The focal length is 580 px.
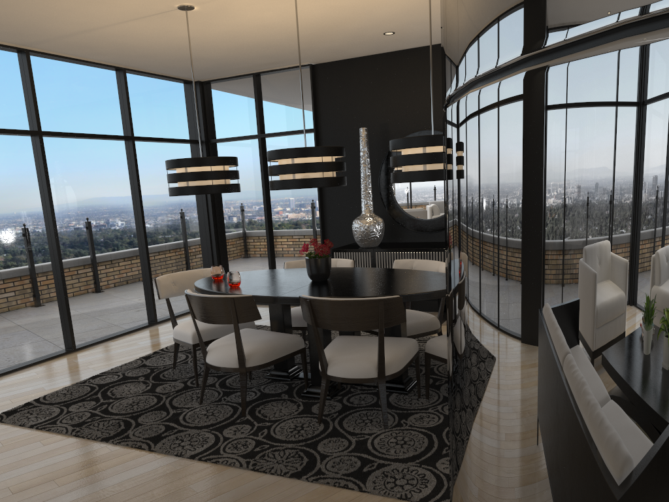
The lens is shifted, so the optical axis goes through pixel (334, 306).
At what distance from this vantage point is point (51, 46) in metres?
4.98

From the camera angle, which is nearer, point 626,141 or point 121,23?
point 626,141

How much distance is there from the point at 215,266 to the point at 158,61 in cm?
266

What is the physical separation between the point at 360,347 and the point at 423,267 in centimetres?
125

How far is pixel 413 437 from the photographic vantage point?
3236 mm

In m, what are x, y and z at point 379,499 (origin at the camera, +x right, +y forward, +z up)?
(0.21, 2.67, -0.89)

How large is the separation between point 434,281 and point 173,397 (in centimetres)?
201

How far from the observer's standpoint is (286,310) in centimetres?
430

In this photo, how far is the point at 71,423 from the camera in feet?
12.3

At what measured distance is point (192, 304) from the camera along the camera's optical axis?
12.3 feet

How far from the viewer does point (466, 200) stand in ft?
1.17

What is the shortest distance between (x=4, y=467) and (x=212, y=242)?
14.6ft

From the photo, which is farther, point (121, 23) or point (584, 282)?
point (121, 23)

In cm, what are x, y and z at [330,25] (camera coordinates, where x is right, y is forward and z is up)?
(-3, 484, 236)

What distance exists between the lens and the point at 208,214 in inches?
285

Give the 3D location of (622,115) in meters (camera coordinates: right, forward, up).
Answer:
(0.11, 0.22, 0.07)

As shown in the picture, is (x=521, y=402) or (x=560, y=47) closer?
(x=560, y=47)

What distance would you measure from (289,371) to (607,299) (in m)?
4.15

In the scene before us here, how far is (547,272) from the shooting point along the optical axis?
27 centimetres

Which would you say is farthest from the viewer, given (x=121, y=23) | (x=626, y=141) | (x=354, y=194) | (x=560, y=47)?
(x=354, y=194)

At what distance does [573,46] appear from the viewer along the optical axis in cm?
25

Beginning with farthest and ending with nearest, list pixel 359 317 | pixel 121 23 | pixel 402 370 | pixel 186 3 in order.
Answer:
pixel 121 23 → pixel 186 3 → pixel 402 370 → pixel 359 317

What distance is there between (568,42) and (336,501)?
104 inches
